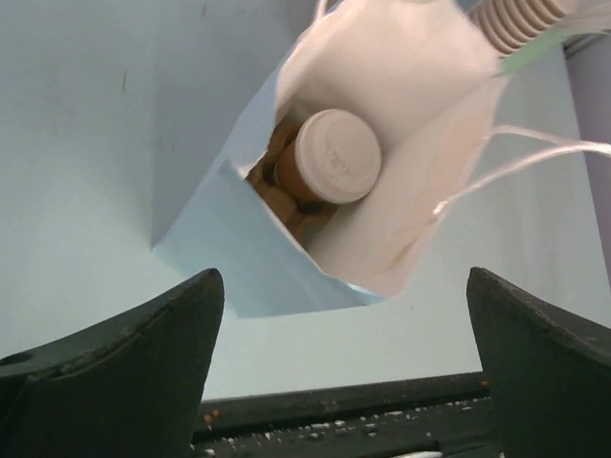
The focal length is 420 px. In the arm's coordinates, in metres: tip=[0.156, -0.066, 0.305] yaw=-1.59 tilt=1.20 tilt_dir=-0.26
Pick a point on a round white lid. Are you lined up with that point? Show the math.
Round white lid: at (336, 143)
Where the gripper would land, going straight down: (184, 312)
Gap right in the image ≈ 0.099 m
Gap up in the image ≈ 0.151 m
Image right, in the arm's axes = (cos(yaw), sin(yaw)) = (cos(-1.59), sin(-1.59)) = (-0.019, -1.000)
Image up, in the arm's axes = (-sin(yaw), cos(yaw)) = (1.000, -0.019)
Move = gap right * image right + gap up * image up = 0.099 * (-0.019, -1.000) + 0.151 * (1.000, -0.019) = (0.149, -0.102) m
New position = tip + move = (0.156, -0.066) + (0.149, -0.102) = (0.305, -0.168) m
Distance to move = sqrt(0.149^2 + (-0.102)^2) = 0.181 m
Lined up (within 0.02 m)? 0.181 >= 0.02, so no
